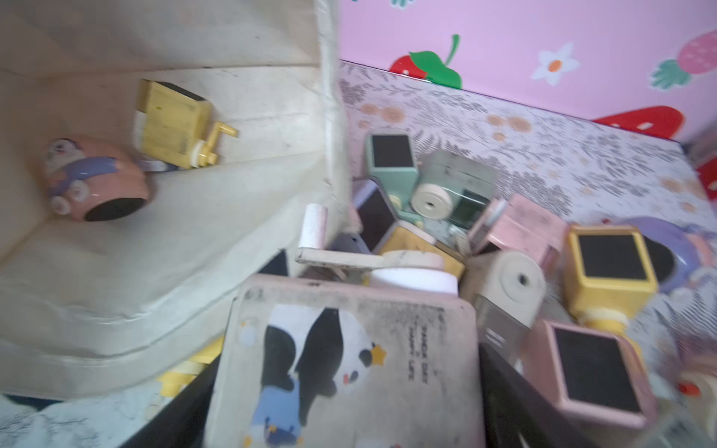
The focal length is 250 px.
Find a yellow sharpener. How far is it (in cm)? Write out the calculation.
Location: (175, 123)
Opposite edges: (170, 164), (195, 94)
Size in the image = sqrt((195 - 170)^2 + (164 - 94)^2) = 74 px
True size ≈ 8.6 cm
Distance = focal length * true size / size in the image = 250 * 8.6 / 74 = 29.1 cm
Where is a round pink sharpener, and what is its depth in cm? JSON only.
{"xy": [93, 178], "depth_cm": 24.9}
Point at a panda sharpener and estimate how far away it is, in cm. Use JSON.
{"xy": [348, 360], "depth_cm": 6.5}
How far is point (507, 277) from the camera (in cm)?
20.5
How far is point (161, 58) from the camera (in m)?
0.290
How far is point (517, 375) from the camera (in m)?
0.066
